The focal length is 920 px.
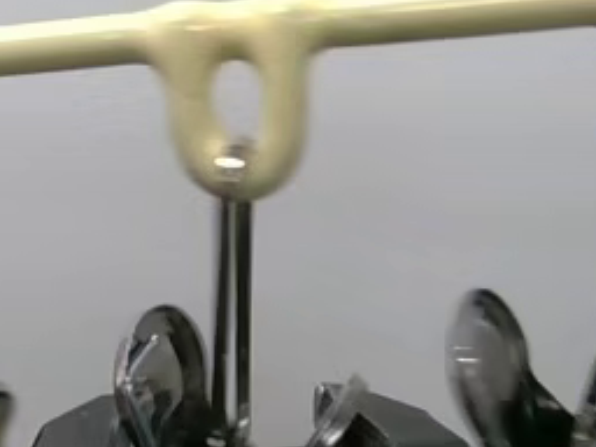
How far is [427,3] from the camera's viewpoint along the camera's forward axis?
120 millimetres

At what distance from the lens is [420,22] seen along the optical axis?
120 millimetres

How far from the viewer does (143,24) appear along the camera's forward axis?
0.378 feet

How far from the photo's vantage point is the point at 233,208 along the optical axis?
0.400 ft

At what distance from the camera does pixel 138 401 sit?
0.097 meters

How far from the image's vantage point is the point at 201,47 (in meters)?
0.114
